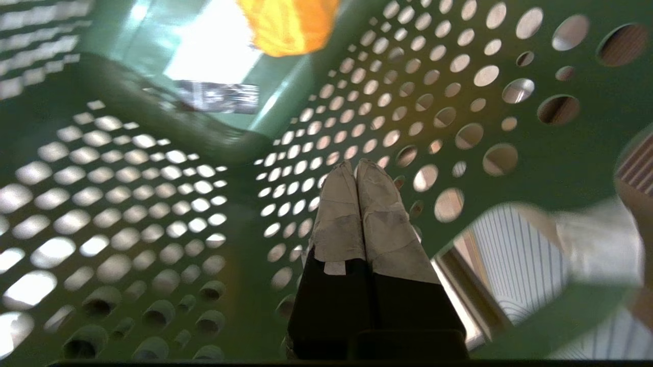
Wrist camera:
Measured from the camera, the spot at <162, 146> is 15.5 inches away.
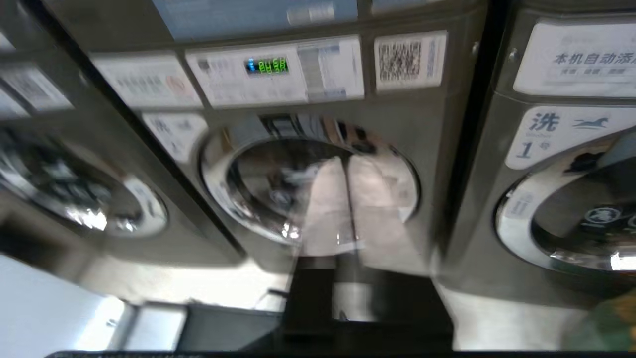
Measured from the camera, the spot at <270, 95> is 22.0 inches away.
